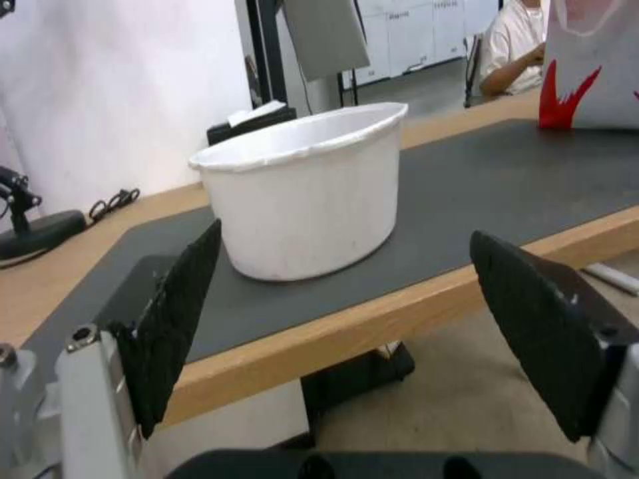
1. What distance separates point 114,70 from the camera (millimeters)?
about 750 mm
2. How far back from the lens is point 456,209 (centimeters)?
about 37.8 cm
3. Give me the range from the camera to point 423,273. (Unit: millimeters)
about 285 mm
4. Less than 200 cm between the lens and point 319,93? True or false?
false
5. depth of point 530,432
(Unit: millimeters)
about 1006 mm
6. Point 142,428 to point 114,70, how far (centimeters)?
about 86.8 cm
